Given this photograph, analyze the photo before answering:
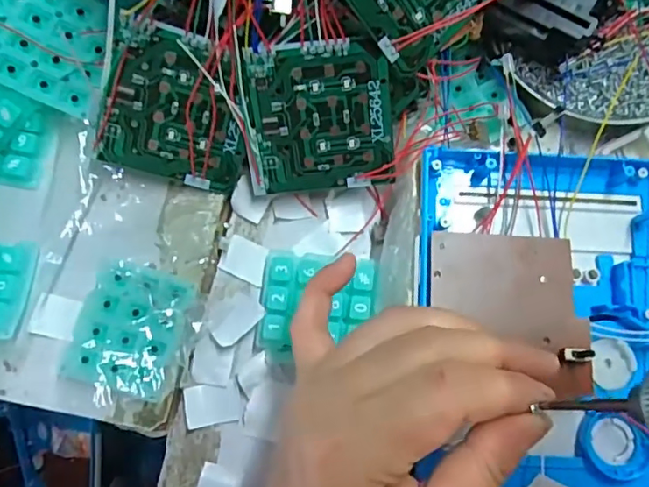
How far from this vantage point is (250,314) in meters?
0.285

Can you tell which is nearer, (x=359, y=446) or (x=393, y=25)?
(x=359, y=446)

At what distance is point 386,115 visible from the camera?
0.265 m

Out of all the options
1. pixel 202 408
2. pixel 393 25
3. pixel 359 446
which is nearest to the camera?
pixel 359 446

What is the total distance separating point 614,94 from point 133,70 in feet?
0.833

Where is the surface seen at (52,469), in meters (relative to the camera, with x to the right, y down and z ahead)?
(-0.318, 0.264, 0.650)

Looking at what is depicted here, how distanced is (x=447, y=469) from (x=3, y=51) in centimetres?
27.4

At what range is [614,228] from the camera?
265mm

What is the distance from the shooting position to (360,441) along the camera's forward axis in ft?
0.536

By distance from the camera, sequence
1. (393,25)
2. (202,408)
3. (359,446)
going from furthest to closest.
(202,408), (393,25), (359,446)

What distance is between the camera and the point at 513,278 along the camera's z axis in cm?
25.2

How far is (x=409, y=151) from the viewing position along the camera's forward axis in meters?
0.273

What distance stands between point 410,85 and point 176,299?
6.15 inches

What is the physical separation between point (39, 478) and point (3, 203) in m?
0.495

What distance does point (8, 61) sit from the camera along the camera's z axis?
0.272 m

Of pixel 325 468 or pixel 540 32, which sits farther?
pixel 540 32

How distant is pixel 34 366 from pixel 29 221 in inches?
2.94

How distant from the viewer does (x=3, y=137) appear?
0.930 feet

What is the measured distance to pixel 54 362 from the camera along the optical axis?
276 mm

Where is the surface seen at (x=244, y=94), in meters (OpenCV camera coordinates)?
(-0.038, -0.072, 0.263)

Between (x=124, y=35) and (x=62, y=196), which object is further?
(x=62, y=196)

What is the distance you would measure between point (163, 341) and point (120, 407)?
0.038 meters

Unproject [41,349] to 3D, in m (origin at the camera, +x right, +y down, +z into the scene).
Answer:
(-0.141, 0.053, 0.278)
